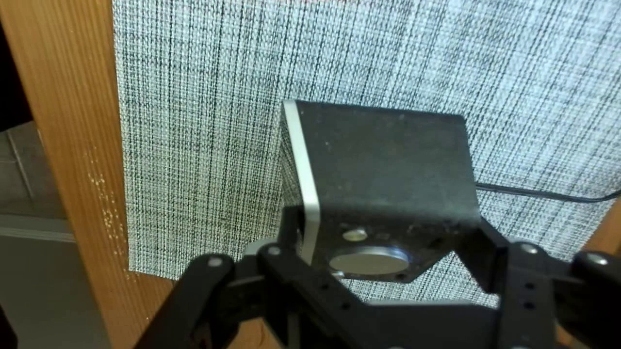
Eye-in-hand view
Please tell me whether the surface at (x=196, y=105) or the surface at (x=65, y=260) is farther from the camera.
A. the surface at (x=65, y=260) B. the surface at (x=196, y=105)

A

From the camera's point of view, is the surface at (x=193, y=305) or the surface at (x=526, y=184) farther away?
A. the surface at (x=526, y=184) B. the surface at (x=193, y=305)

A

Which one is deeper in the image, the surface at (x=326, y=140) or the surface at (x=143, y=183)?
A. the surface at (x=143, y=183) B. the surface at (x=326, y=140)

A

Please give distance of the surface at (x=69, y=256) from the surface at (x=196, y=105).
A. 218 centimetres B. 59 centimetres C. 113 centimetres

C

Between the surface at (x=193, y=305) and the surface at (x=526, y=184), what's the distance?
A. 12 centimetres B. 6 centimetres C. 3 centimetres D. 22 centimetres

D

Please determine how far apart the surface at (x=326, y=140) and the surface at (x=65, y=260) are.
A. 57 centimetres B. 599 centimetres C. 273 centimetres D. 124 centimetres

D

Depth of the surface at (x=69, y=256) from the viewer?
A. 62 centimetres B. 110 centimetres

B

